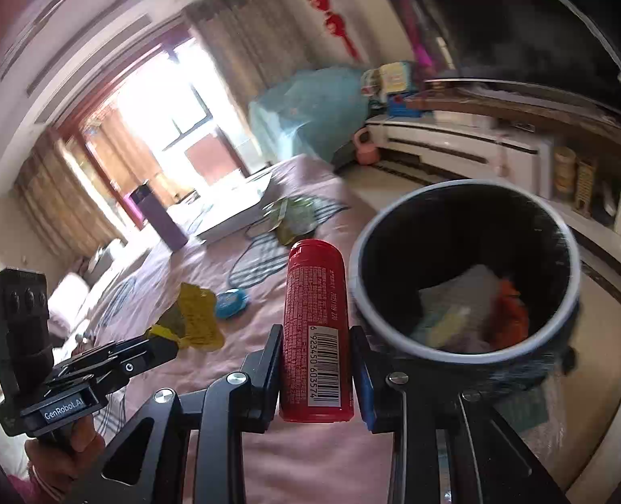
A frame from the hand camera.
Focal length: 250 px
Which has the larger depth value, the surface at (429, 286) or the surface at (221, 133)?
The surface at (221, 133).

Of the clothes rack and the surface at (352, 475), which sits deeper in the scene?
I don't see a clothes rack.

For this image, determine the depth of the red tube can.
0.100m.

